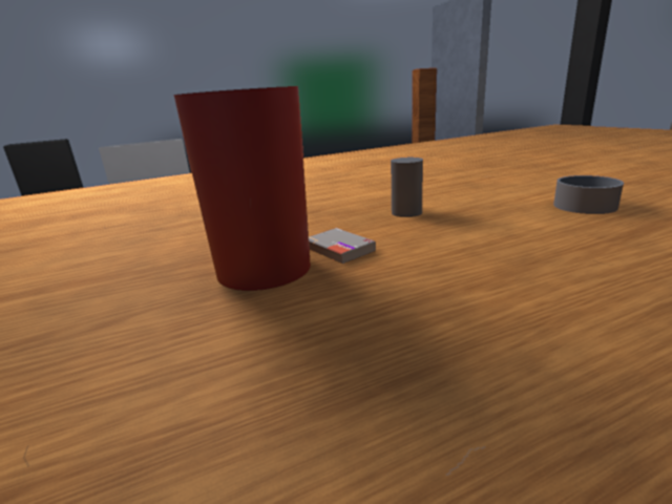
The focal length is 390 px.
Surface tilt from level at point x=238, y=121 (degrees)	89
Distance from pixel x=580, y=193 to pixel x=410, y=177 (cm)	17.2
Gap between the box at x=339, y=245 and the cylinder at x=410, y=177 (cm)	8.6
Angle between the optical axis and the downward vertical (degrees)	68
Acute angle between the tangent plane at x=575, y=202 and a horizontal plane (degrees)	90
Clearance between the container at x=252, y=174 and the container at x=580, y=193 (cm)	28.0
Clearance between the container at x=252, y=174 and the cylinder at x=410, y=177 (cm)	13.5
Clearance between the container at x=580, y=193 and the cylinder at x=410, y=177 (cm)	14.3
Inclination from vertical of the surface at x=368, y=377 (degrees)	90
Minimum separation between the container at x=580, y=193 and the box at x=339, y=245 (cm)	22.2
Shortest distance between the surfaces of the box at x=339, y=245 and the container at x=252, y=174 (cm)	1.1
